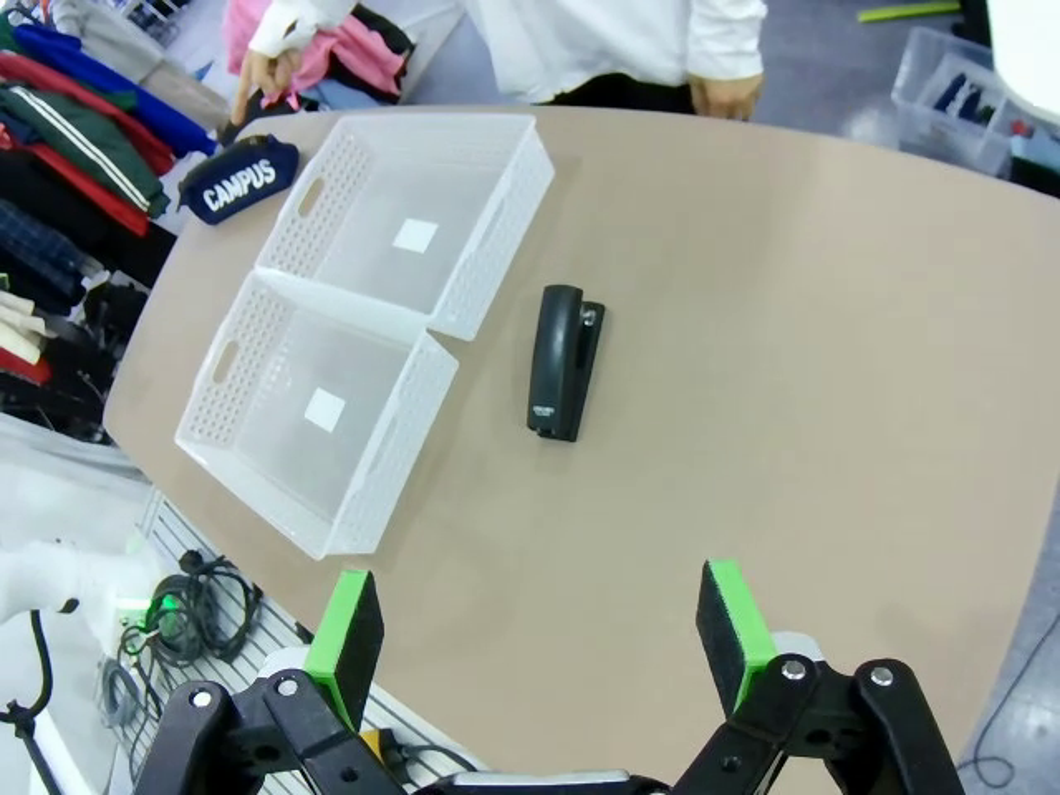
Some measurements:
How long do you think the black stapler is? (in cm)

around 11.6 centimetres

